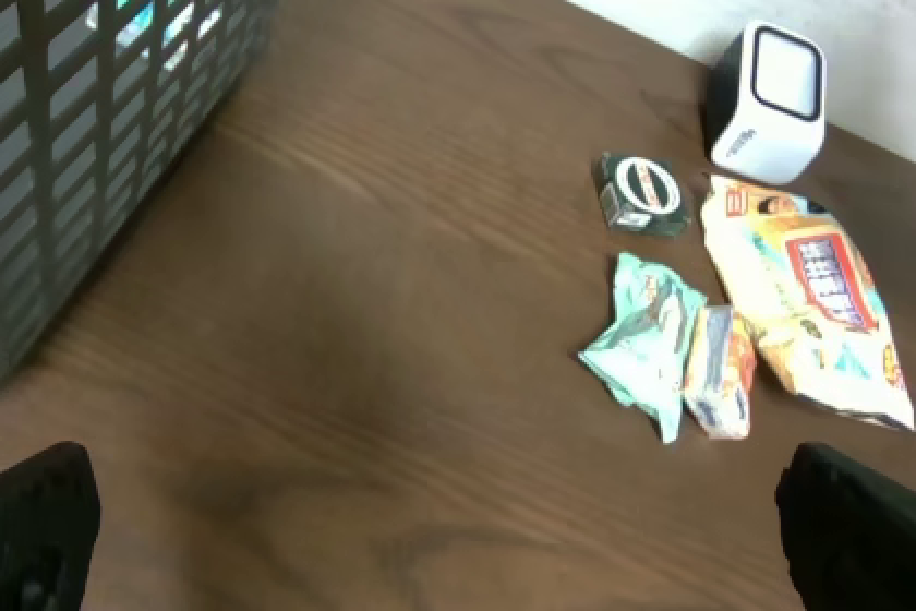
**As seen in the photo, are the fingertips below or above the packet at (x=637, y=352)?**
Below

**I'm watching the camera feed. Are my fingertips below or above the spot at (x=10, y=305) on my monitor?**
Below

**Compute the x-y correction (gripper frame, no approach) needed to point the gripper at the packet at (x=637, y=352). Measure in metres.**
Right: 0.128 metres, then down: 0.189 metres

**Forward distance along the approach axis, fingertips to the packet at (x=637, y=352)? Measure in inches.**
Around 11.7 inches

